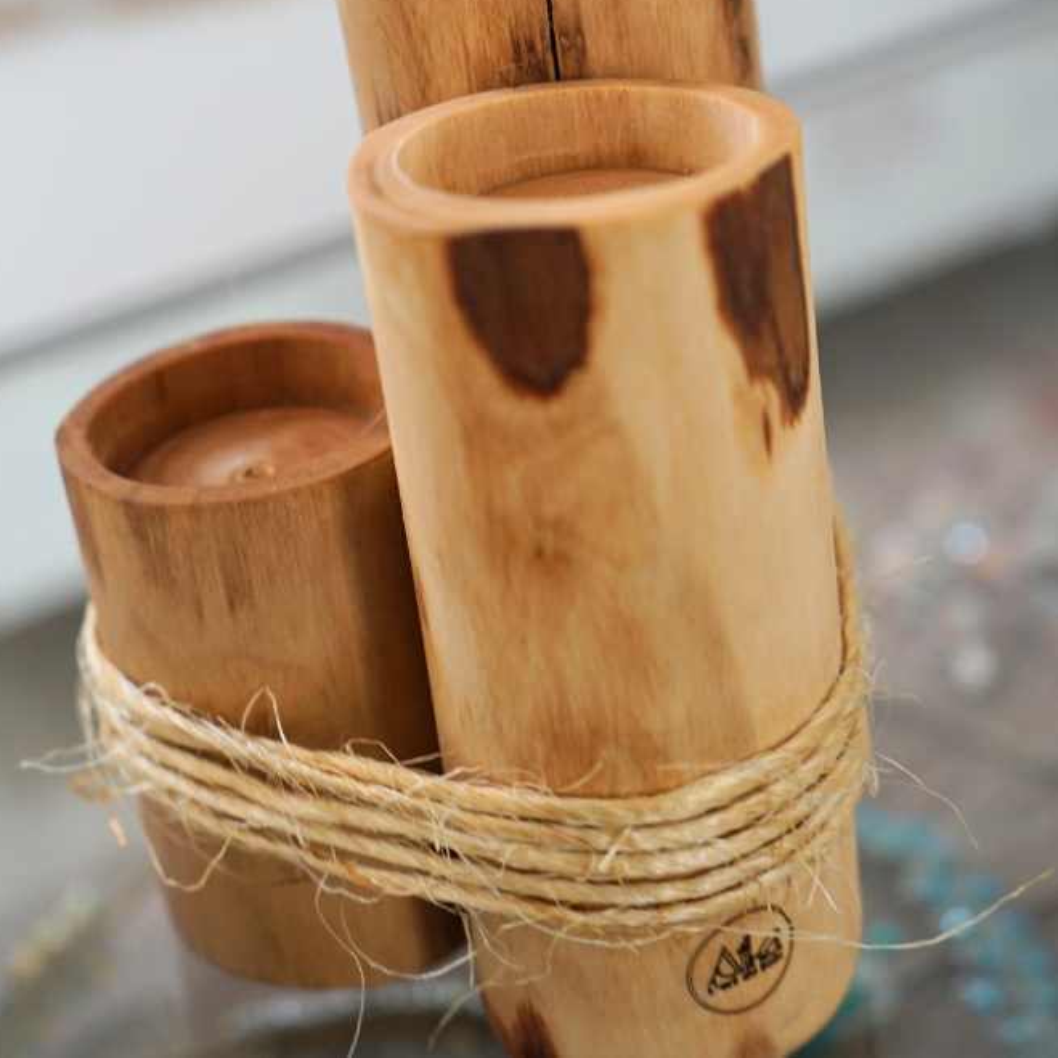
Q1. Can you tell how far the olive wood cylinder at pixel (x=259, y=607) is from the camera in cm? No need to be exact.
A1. 41cm

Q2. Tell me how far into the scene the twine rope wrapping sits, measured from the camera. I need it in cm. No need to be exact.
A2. 39cm

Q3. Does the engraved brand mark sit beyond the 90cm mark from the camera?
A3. no

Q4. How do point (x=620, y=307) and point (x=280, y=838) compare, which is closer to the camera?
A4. point (x=620, y=307)

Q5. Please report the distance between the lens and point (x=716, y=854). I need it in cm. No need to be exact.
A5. 39cm

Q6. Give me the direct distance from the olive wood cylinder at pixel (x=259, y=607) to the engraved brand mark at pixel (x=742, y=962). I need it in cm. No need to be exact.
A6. 9cm

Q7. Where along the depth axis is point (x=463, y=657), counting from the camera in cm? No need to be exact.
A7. 39cm

